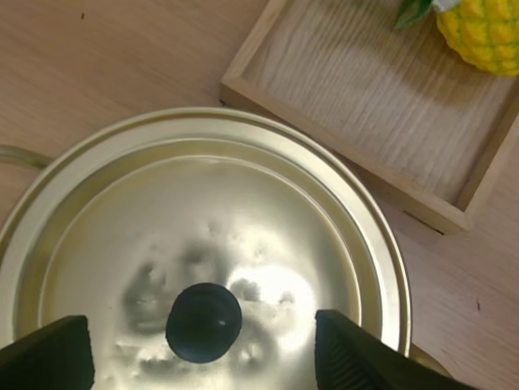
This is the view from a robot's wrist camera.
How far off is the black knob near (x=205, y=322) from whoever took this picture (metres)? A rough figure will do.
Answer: About 0.14m
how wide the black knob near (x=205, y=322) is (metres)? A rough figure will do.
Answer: About 0.03m
